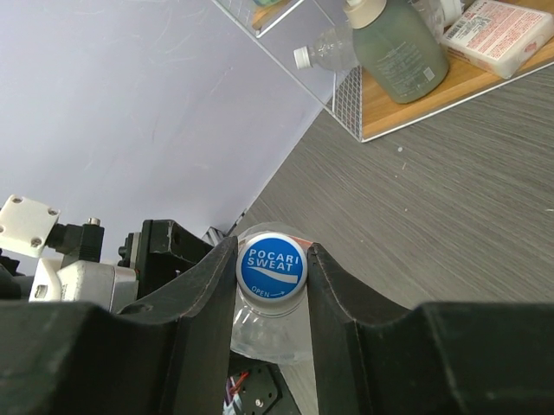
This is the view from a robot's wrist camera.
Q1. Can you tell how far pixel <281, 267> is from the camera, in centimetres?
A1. About 13.2 cm.

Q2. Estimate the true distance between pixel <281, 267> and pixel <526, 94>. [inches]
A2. Looks like 16.1 in.

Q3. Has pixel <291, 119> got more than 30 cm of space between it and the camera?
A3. Yes.

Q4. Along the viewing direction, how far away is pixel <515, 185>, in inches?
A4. Roughly 14.1 in from the viewpoint.

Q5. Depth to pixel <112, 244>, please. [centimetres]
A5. It's about 70.2 cm away.

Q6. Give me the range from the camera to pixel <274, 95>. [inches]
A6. Its depth is about 26.5 in.

